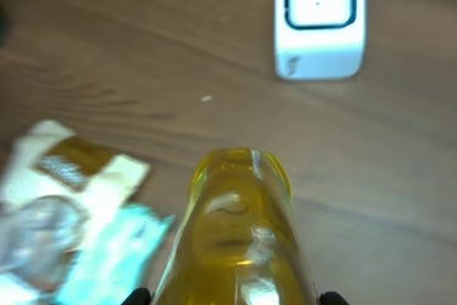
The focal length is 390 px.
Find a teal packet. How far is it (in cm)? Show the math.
Position in the image: (109, 268)
Endpoints: (89, 247), (140, 275)
Span in pixels = √((140 − 89)² + (275 − 247)²) = 58 px
Physical span ≈ 6.1 cm
Distance = focal length × physical span / span in pixels = 390 × 6.1 / 58 = 41.0 cm
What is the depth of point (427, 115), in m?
0.418
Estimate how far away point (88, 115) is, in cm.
46.6
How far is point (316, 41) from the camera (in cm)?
38.7
